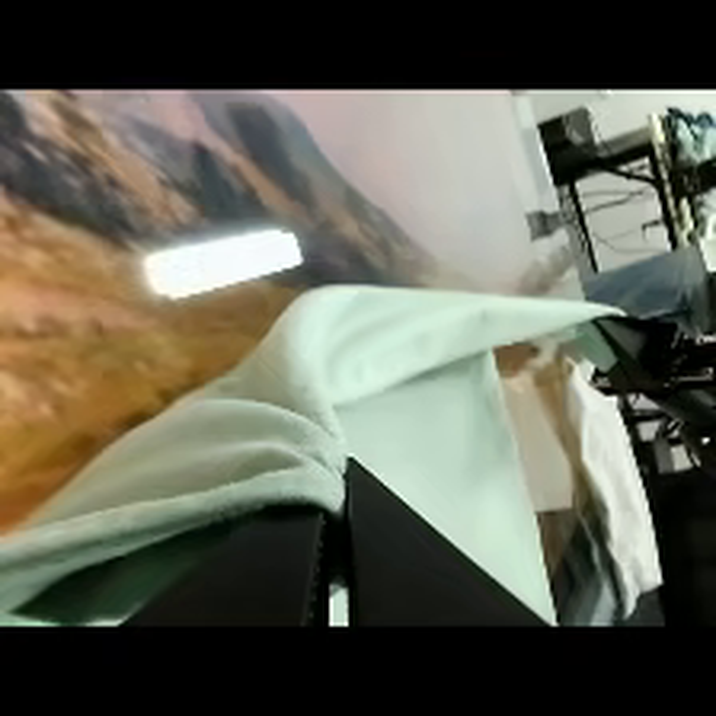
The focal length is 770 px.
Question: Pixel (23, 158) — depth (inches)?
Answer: 12.9 inches

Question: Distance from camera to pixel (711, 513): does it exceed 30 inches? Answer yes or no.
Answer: Yes

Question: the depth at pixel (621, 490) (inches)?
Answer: 39.9 inches

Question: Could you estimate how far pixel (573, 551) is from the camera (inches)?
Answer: 34.9 inches

